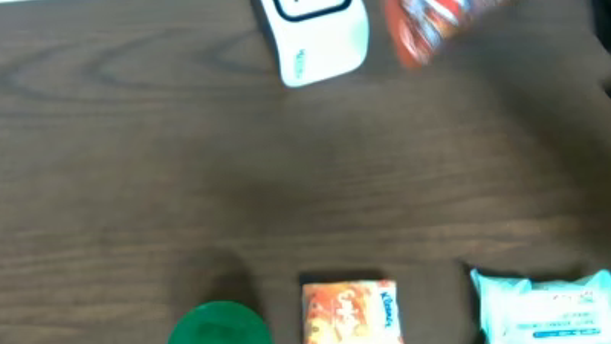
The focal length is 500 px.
How far away from the viewer does the surface at (578, 262) sit?
A: 9.8 in
B: 5.9 in
C: 16.4 in
D: 27.3 in

C: 16.4 in

Check whether the surface at (498, 46) lies at a greater depth than the surface at (475, 282).
A: No
B: Yes

B: Yes

the camera and the surface at (504, 260) less than 20 in apart?
A: No
B: Yes

B: Yes

If you measured straight from the surface at (504, 260) to the surface at (498, 46) with a ruler, what would you get?
A: 9.3 in
B: 19.9 in

A: 9.3 in

